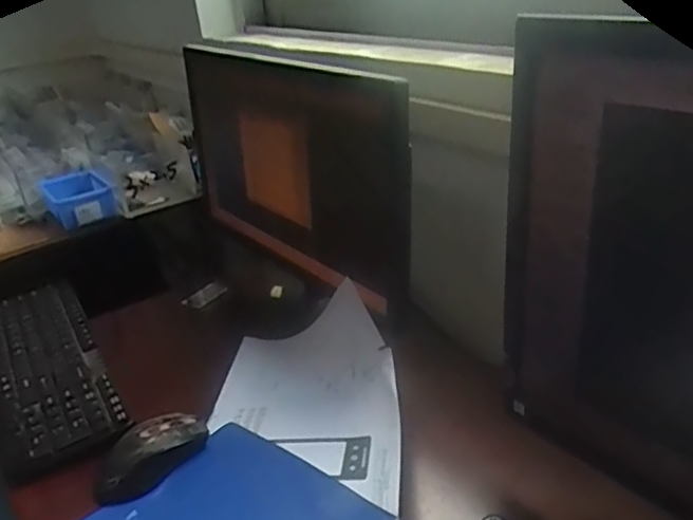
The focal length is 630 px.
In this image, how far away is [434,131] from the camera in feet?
1.994

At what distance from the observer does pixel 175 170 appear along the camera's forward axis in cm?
103.7

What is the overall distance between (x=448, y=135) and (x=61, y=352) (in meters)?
0.519

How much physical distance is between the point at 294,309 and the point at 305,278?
0.262 feet

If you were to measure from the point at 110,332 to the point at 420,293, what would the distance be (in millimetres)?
518

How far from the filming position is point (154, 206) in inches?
40.88

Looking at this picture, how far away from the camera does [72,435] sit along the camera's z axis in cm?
63.6

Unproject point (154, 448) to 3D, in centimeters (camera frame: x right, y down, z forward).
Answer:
(-18.2, 17.9, 60.3)

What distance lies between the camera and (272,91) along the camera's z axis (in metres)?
0.739

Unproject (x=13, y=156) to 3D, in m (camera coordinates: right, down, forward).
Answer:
(-0.650, -0.201, 1.238)

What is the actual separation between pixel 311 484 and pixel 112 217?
0.615m

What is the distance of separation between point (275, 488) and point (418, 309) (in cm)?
24.2

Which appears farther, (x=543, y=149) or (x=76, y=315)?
(x=76, y=315)

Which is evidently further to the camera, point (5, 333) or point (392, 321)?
point (5, 333)

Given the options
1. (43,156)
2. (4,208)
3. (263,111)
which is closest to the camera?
(263,111)

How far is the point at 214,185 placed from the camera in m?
0.930

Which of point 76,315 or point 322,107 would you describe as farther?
point 76,315

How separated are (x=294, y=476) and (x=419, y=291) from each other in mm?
232

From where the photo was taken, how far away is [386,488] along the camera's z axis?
55.1cm

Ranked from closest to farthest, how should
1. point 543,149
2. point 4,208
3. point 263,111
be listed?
point 543,149, point 263,111, point 4,208

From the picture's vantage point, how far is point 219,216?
3.152 feet

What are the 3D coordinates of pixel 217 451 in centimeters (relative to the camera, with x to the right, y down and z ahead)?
(-12.7, 18.8, 62.4)

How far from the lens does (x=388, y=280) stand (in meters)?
0.676
